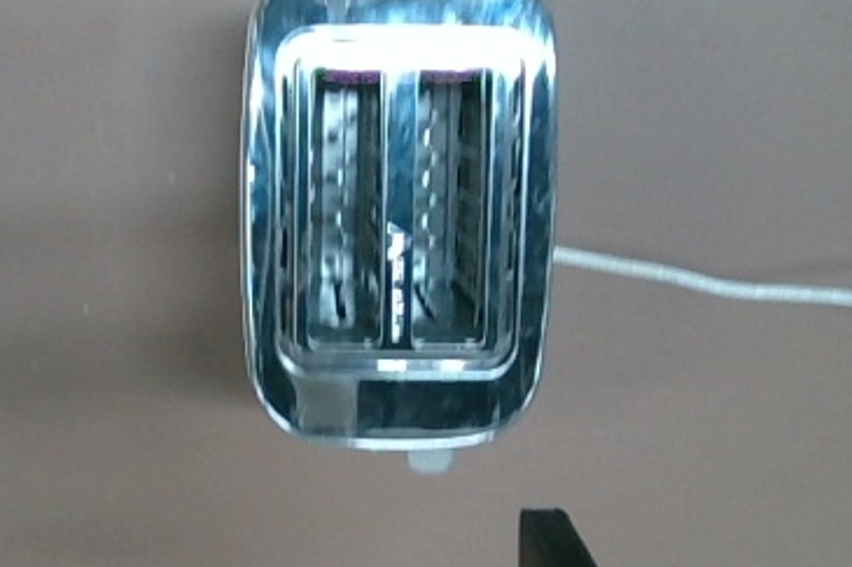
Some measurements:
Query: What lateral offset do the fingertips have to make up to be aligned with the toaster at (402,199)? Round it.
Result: right: 6 centimeters
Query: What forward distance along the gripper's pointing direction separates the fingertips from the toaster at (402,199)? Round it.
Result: 29 centimeters
